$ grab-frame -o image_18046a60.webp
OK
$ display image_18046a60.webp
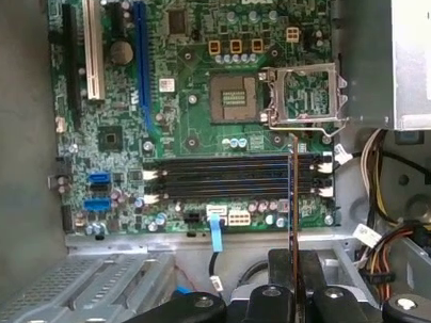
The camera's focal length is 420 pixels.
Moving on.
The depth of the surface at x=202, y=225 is 38.4 cm.
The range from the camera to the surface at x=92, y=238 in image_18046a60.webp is 40.6 cm.
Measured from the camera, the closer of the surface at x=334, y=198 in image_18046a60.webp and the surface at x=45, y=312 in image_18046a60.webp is the surface at x=45, y=312 in image_18046a60.webp.
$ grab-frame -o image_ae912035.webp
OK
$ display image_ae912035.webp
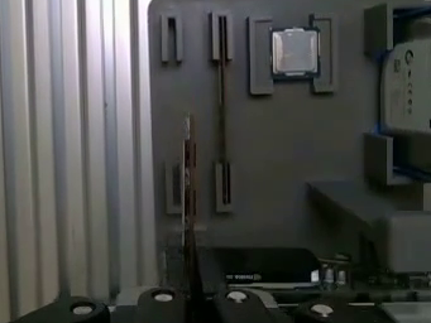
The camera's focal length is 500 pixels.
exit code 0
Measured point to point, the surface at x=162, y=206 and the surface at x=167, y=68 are 10.4 cm apart.
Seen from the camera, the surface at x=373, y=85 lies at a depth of 38.4 cm.
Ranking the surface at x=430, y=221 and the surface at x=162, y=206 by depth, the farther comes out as the surface at x=162, y=206.
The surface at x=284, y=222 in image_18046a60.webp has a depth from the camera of 36.7 cm.
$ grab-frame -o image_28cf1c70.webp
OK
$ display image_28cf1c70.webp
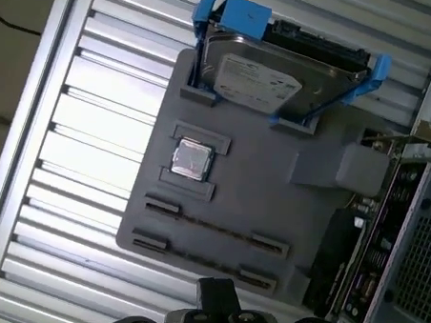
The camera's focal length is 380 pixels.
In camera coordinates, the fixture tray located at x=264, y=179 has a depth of 37.3 cm.
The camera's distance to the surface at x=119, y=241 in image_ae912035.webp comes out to 38.9 cm.
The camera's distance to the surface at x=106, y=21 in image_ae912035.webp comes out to 36.2 cm.
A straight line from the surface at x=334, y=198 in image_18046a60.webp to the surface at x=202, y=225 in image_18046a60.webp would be 12.1 cm long.
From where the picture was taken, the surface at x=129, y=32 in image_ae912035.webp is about 36.6 cm away.
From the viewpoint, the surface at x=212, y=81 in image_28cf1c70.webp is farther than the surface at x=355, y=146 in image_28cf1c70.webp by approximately 7.8 cm.
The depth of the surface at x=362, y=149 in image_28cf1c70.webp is 24.2 cm.
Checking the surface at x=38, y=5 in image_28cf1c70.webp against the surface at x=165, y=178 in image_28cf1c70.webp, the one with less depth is the surface at x=165, y=178 in image_28cf1c70.webp.
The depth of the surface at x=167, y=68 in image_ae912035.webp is 36.4 cm.
